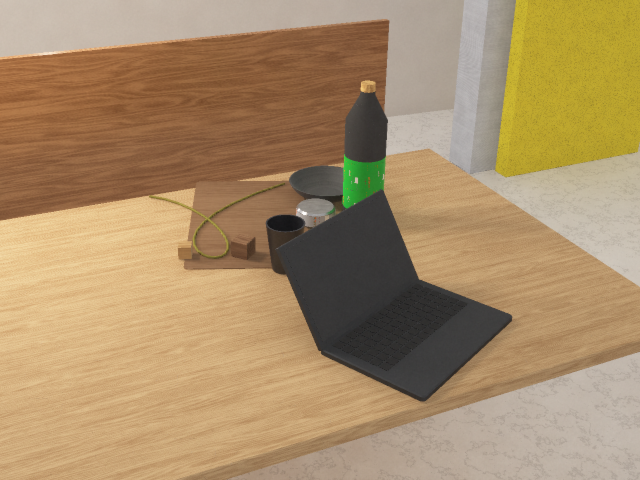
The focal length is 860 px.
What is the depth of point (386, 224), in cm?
161.1
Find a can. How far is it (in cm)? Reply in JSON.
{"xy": [315, 211], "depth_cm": 184.1}
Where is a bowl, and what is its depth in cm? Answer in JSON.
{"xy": [319, 183], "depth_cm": 203.5}
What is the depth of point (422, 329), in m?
1.49
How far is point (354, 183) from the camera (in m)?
1.81
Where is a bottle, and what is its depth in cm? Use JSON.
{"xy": [364, 147], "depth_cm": 176.5}
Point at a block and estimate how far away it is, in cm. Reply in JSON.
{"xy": [243, 246], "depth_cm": 170.7}
